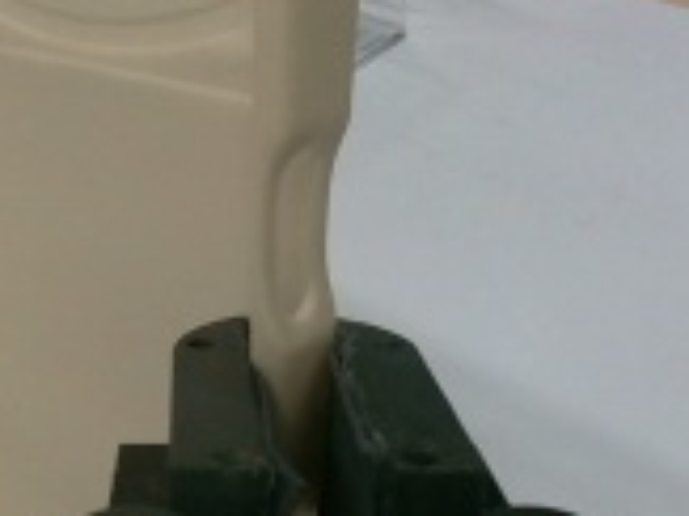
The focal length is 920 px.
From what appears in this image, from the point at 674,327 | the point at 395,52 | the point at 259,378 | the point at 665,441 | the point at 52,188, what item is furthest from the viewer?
the point at 395,52

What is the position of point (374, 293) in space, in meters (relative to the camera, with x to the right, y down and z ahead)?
(0.008, 0.012, 0.290)

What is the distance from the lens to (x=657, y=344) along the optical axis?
0.268 meters

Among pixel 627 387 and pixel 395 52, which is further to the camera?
pixel 395 52

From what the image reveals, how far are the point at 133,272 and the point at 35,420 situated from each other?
0.148 ft

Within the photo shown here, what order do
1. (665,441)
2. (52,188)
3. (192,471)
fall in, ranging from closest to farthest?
(192,471)
(52,188)
(665,441)

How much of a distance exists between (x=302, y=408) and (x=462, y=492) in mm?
26

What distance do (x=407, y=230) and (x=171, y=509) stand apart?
24.4 cm

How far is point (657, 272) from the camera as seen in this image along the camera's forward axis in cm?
29.1

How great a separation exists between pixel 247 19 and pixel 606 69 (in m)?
0.295

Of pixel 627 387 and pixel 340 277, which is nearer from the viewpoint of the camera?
pixel 627 387

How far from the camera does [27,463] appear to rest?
0.170 meters

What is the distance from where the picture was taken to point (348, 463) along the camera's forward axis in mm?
85

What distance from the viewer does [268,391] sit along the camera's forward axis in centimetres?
9.4

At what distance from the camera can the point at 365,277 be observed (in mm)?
296

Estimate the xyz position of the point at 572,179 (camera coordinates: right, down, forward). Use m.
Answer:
(0.075, -0.025, 0.327)

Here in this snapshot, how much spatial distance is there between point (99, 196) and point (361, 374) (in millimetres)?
66

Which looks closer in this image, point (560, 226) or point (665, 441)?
point (665, 441)

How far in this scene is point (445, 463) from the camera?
7.7cm

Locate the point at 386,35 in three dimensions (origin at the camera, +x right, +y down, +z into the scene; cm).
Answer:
(1.6, -9.4, 41.0)

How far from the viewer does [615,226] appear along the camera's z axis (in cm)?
30.7

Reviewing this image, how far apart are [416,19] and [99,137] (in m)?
0.306

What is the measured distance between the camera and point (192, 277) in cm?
13.3
